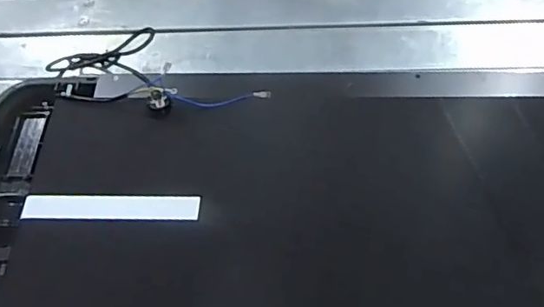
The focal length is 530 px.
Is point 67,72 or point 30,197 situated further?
point 67,72

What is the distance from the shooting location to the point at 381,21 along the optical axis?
0.964 m

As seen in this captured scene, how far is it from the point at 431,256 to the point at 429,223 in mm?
48

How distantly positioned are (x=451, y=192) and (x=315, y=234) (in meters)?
0.212

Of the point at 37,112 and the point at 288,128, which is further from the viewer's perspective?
the point at 37,112

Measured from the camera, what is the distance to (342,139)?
0.816 metres

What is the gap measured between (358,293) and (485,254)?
19.0cm

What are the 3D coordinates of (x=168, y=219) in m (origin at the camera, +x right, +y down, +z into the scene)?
(-0.149, 0.096, 0.793)

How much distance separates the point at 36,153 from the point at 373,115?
563 mm

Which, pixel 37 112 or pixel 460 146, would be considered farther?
pixel 37 112

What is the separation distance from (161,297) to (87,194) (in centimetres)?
20.2

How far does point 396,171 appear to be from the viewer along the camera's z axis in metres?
0.784

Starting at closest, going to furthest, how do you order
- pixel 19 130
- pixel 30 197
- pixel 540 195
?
1. pixel 540 195
2. pixel 30 197
3. pixel 19 130

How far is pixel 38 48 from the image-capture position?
1074 mm

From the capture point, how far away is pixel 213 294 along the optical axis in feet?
2.601

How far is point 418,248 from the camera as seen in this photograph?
0.750 meters

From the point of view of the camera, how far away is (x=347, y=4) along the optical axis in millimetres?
1003

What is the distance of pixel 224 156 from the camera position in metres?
0.816

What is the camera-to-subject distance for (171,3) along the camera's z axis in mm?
1061

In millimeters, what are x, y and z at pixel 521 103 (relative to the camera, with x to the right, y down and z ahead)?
(394, -78, 800)

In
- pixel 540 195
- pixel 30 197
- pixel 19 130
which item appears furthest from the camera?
pixel 19 130

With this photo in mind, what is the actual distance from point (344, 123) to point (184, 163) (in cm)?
25.5

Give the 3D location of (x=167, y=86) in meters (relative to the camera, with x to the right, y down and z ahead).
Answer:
(-0.161, -0.105, 0.837)
